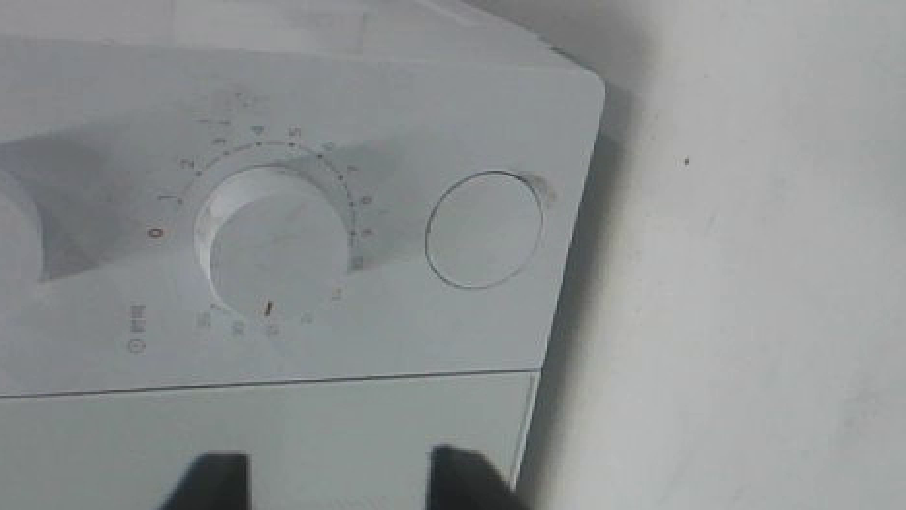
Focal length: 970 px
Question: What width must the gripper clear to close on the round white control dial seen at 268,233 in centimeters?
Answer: 3.6 centimetres.

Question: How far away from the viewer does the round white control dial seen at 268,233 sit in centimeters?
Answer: 23.5 centimetres.

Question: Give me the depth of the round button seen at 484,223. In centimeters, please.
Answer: 27.1 centimetres.

